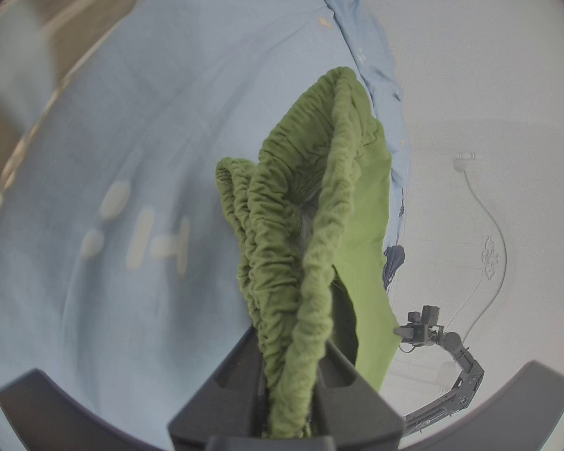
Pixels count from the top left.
Q1. Give me the depth of pixel (181, 201). Use mm.
A1. 82

Q2. Tell me the distance between the camera and pixel (164, 122). Use mm.
A2. 70

Q3. Find the distance between pixel (163, 149) and the camera. Use mm.
A3. 72

Q4. Where along the depth axis is pixel (150, 368), counting from the camera (mm)?
A4. 67

Q5. At what distance from the camera does pixel (162, 262) appear (mm)?
A5. 76

